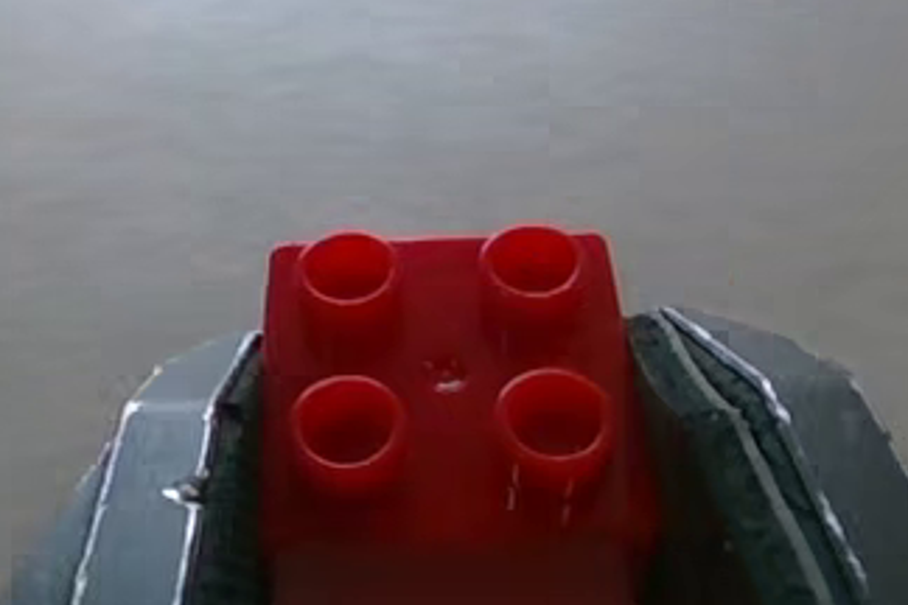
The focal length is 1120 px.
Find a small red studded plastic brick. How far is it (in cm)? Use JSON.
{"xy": [452, 466], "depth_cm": 8.1}
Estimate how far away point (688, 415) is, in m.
0.073
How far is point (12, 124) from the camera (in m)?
0.235
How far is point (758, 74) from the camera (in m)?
0.209
